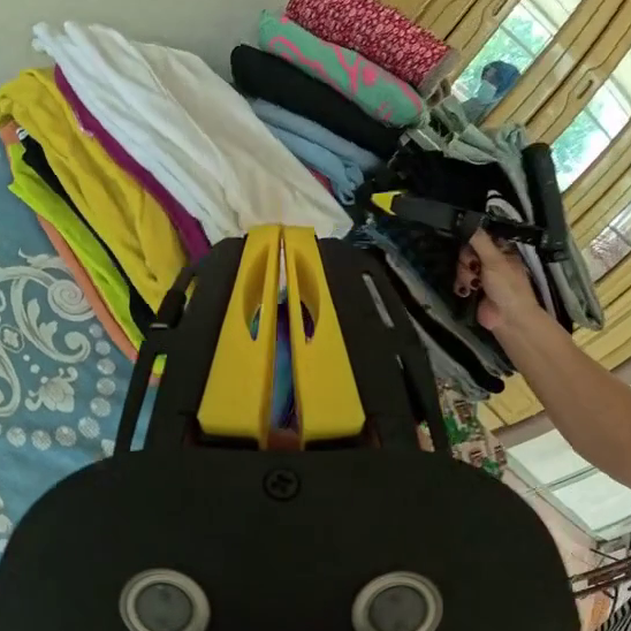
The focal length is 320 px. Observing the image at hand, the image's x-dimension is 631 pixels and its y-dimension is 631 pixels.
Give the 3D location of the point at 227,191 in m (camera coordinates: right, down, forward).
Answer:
(-0.067, -0.092, 0.226)

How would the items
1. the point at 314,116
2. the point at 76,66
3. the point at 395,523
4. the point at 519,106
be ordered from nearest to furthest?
the point at 395,523, the point at 76,66, the point at 314,116, the point at 519,106

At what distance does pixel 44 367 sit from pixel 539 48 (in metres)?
1.400

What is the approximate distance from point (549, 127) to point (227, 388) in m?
1.221

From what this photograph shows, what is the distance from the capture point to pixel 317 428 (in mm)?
70

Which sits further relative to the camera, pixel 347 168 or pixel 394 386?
pixel 347 168

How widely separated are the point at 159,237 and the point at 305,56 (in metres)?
0.578

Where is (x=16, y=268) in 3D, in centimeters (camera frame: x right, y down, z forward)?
(-32.0, -3.1, 25.4)

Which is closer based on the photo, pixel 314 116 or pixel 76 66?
pixel 76 66

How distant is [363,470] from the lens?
5.7cm

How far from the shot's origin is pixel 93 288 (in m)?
0.278

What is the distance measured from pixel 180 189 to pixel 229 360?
18.2 cm

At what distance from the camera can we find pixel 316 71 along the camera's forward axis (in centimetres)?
54.6

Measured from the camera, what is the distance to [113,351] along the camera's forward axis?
29.9 centimetres

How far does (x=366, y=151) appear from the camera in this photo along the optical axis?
2.077 feet

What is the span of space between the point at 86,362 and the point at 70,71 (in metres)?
0.280

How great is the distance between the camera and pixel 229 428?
0.068 meters

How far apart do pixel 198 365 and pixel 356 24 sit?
747 millimetres

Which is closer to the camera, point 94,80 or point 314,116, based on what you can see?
point 94,80

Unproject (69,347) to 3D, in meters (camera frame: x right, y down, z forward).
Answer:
(-0.244, 0.044, 0.271)

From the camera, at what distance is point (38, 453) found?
21.2cm

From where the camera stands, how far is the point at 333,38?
20.75 inches

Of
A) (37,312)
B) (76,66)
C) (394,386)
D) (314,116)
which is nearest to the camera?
(394,386)
